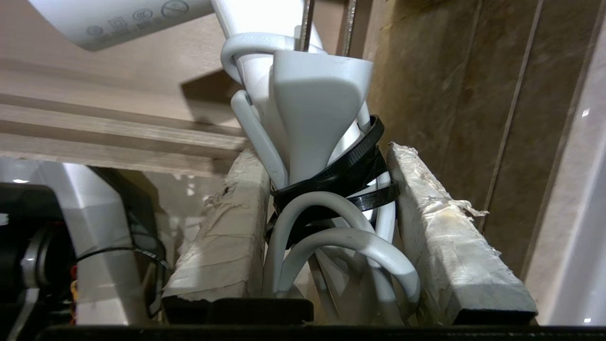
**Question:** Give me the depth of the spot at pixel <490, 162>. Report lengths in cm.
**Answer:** Roughly 30.8 cm from the viewpoint.

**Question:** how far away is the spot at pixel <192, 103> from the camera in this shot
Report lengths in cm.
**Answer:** Around 44.4 cm.

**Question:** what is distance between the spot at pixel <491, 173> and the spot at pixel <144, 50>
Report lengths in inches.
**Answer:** Looks like 18.1 in.

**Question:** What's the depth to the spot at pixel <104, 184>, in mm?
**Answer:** Around 489 mm.

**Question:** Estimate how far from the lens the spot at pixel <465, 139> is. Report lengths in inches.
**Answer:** Close to 13.4 in.

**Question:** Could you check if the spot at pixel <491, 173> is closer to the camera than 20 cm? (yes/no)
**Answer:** No.

